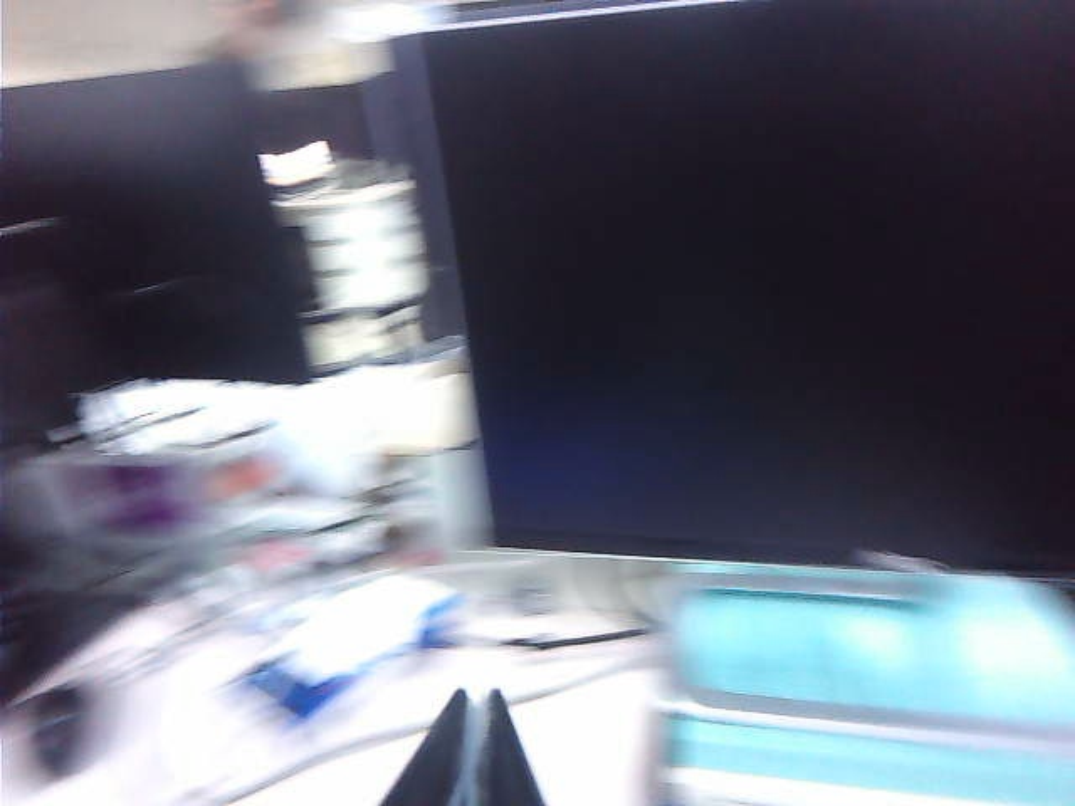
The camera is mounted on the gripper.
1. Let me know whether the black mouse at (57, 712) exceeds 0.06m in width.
Nope
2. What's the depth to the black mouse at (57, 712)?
61.0cm
